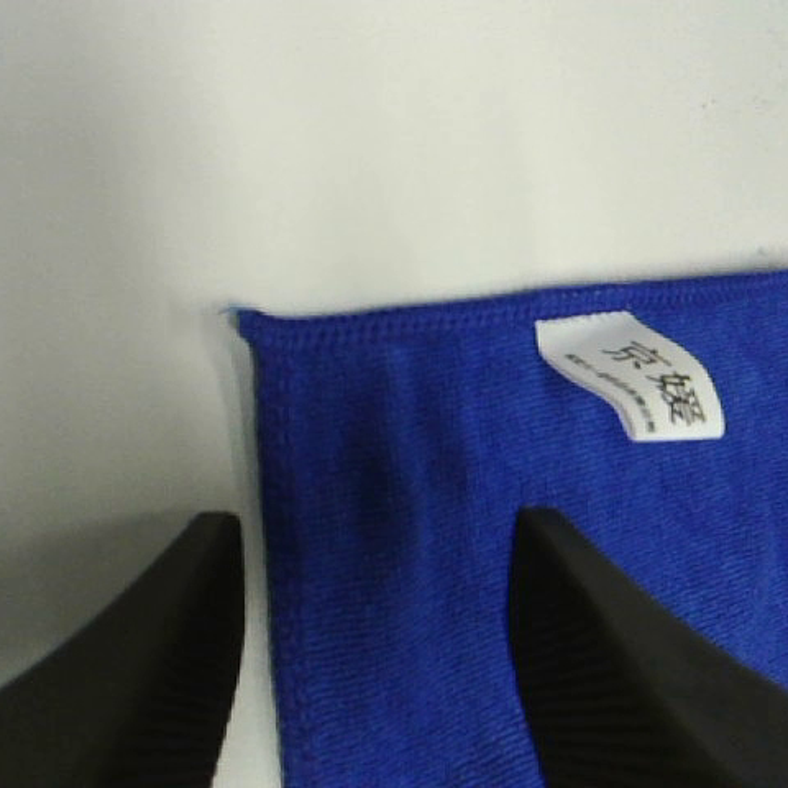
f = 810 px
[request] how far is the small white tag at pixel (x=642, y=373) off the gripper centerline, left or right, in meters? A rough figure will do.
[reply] right 0.05
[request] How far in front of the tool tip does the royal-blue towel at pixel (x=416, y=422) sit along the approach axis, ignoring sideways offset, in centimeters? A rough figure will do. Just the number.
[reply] 3
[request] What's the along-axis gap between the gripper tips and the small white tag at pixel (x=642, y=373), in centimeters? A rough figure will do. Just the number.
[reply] 3
